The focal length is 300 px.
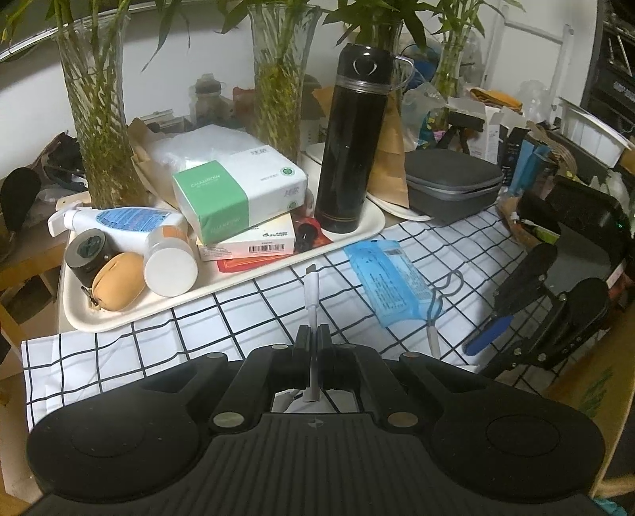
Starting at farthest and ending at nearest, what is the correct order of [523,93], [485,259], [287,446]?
[523,93], [485,259], [287,446]

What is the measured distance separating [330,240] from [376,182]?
0.463ft

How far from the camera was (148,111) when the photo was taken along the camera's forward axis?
0.679 meters

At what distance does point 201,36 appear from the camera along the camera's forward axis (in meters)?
0.620

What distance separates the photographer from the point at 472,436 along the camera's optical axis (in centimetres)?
4.9

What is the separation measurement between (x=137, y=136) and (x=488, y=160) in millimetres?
687

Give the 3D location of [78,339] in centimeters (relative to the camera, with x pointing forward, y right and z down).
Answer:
(22.1, -24.2, 7.7)

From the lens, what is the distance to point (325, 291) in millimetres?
319

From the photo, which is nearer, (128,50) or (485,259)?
(485,259)

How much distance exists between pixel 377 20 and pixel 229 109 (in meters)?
0.439

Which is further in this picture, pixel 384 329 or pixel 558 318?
pixel 384 329

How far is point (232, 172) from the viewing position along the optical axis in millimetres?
308

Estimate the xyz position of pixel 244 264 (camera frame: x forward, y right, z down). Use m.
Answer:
(0.326, -0.079, 0.001)

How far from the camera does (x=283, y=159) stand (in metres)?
0.334

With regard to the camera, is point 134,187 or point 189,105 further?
point 189,105

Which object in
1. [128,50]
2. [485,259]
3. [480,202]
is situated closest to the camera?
[485,259]

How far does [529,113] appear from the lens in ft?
2.148

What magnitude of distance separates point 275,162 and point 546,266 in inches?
12.64

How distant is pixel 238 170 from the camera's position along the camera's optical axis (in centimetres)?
31.1

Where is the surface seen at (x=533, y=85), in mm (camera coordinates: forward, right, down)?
(624, 713, -582)

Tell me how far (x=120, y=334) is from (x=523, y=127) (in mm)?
792

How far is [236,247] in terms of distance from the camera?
0.319m

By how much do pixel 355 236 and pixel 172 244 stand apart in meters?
0.222
